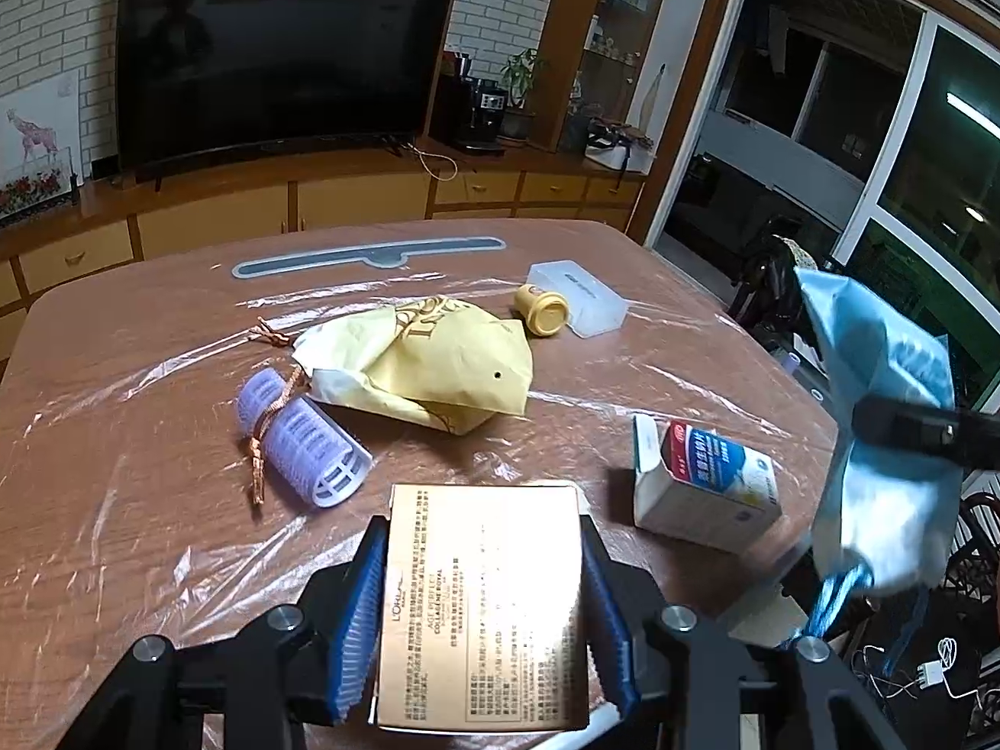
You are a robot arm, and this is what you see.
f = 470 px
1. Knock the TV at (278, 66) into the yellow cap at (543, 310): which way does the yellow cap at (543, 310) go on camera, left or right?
right
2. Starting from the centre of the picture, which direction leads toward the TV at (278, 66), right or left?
left
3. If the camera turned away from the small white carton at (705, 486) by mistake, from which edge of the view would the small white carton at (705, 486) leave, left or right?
right
